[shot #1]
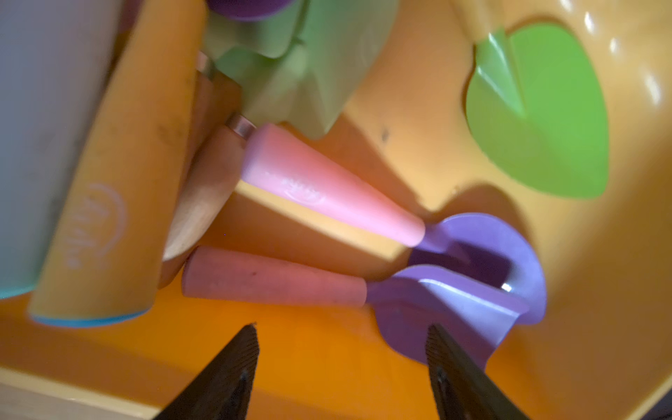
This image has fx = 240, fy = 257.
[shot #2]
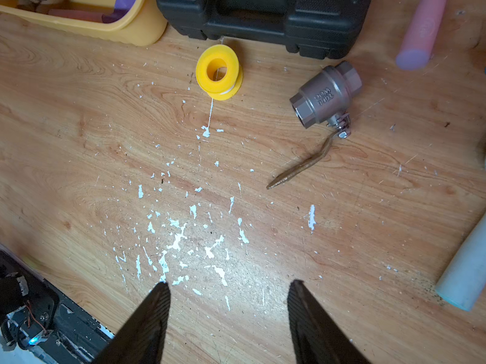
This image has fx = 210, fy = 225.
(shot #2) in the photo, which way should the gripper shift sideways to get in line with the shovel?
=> right
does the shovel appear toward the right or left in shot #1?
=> right
